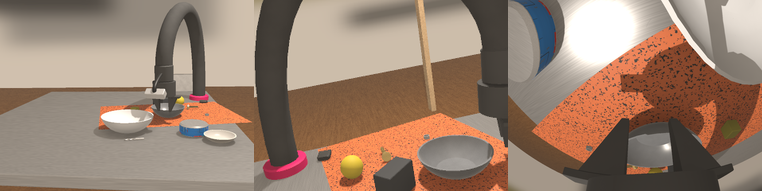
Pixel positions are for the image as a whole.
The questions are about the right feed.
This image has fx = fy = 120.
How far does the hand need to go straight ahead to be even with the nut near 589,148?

3.6 cm

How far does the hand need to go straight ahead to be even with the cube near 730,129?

2.1 cm

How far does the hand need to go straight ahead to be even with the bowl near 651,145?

3.7 cm

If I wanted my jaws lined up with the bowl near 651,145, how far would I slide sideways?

right by 1.6 cm

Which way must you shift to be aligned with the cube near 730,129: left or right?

right

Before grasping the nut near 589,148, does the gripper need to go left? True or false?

true

